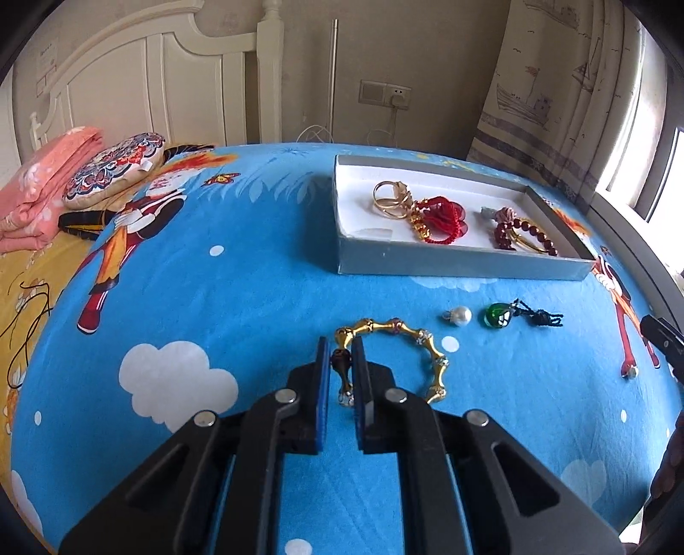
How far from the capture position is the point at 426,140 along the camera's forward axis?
84.7cm

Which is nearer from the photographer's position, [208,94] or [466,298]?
[466,298]

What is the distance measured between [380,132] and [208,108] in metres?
0.627

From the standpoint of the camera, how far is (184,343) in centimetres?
14.5

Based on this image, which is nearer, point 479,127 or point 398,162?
point 398,162

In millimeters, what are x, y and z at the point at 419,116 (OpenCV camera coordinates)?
(281, -594, 785)

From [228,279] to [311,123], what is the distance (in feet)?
2.743

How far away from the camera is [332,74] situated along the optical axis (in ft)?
2.039

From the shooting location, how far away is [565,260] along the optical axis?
0.609 ft

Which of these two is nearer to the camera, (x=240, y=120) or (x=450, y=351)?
(x=450, y=351)

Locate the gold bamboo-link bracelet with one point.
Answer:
(398, 342)

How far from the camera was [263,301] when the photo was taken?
6.85 inches

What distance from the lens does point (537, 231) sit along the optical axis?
0.780 ft

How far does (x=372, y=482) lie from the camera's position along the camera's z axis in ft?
0.332

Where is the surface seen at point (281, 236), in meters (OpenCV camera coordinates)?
(-0.052, -0.039, 0.224)

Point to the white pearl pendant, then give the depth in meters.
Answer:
(460,316), 0.163 meters

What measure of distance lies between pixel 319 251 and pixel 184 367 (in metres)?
0.134

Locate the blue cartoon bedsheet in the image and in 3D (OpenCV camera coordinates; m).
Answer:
(193, 299), at (-0.108, 0.013, 0.170)

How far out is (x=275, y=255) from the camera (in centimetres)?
20.6

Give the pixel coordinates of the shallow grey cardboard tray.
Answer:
[462,267]

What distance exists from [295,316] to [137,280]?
0.148 metres
